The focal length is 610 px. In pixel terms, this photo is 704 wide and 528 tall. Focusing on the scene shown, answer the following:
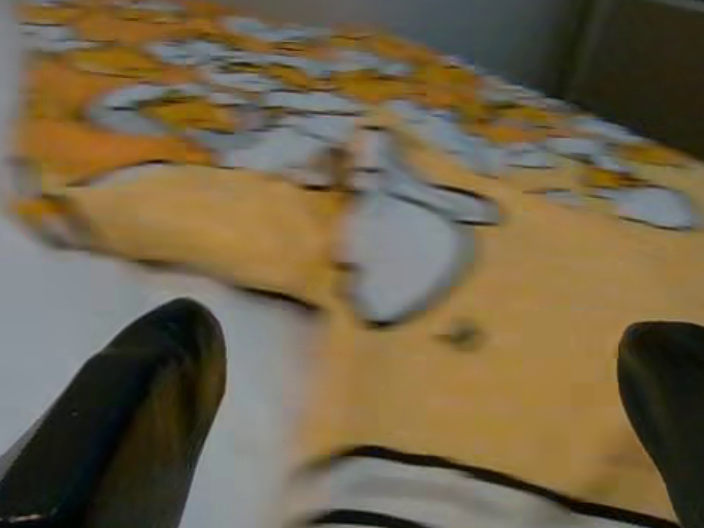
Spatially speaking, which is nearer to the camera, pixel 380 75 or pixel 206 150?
pixel 206 150

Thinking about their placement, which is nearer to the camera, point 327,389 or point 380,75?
point 327,389

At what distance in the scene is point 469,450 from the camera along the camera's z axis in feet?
0.965

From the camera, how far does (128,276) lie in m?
0.387

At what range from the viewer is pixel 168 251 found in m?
0.407

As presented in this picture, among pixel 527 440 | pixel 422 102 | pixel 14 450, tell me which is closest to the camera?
pixel 14 450

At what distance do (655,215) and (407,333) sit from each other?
1.379ft

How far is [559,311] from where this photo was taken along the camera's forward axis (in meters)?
0.360

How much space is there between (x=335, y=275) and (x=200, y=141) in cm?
27.8

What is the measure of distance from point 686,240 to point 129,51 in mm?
732

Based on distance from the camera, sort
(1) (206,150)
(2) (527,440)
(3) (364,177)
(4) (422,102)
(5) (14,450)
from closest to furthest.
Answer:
(5) (14,450) < (2) (527,440) < (3) (364,177) < (1) (206,150) < (4) (422,102)

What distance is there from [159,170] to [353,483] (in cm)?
31.6

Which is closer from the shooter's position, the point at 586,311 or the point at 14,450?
the point at 14,450

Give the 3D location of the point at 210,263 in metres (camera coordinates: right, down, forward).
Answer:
(-0.092, 0.000, 0.401)

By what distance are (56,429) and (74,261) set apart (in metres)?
0.358

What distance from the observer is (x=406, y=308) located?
0.349 meters

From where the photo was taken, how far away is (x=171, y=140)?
578mm

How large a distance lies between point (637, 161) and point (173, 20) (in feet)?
2.536

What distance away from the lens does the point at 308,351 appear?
0.355 meters

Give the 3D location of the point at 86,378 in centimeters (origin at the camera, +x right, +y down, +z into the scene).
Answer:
(-3.2, 1.4, 7.4)

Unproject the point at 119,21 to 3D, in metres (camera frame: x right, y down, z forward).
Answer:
(-0.367, -0.383, 0.988)

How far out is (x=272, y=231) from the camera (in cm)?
41.5

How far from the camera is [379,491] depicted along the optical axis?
0.895ft
